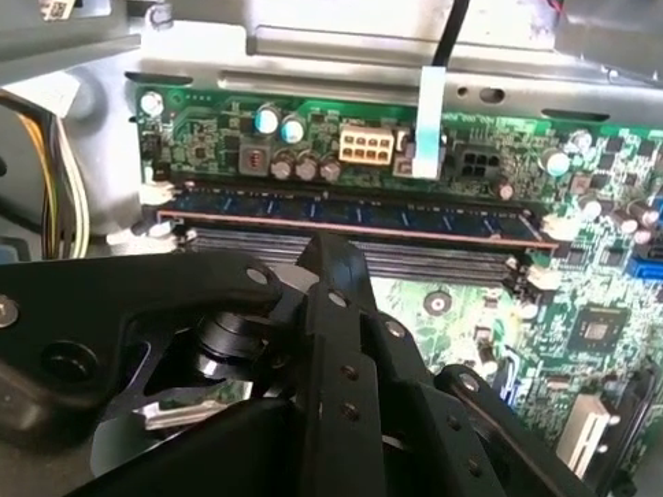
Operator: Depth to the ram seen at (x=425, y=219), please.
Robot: The depth is 0.191m.
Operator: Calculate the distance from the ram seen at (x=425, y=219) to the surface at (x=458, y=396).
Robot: Roughly 0.089m in a straight line.
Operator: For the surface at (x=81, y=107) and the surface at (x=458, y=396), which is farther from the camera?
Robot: The surface at (x=81, y=107).
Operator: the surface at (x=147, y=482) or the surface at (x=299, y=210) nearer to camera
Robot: The surface at (x=147, y=482) is closest.
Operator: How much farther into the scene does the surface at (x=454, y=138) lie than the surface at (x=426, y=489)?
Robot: 0.123m behind.
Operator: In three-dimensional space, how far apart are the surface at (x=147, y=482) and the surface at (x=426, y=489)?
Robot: Estimated: 0.040m.
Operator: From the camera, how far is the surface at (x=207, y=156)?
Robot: It's about 0.205m away.
